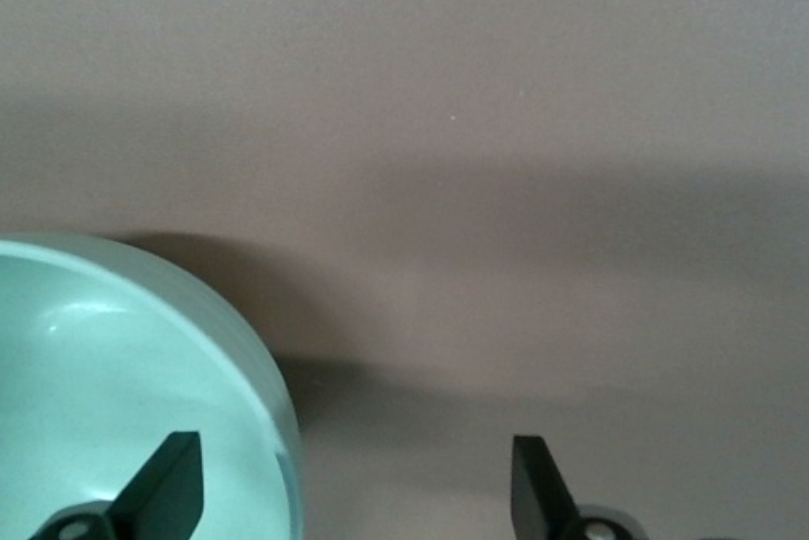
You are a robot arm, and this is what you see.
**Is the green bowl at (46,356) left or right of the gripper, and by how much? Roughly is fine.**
From here, 0.10 m to the left.

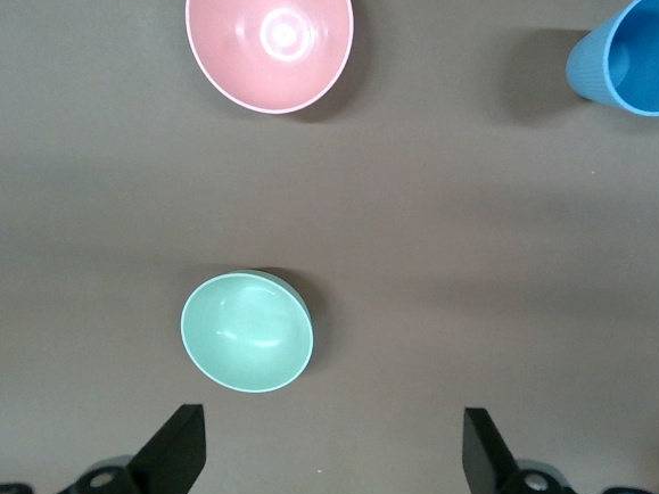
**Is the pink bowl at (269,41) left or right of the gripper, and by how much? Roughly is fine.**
From here, 0.07 m to the left.

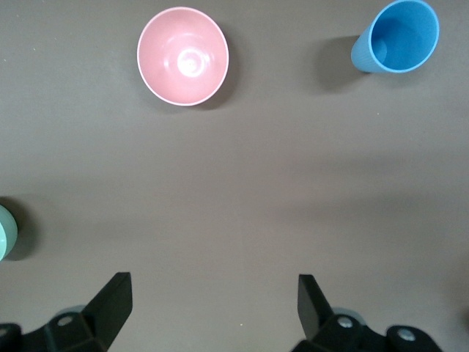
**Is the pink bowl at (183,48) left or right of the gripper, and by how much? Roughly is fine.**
From here, 0.07 m to the left.

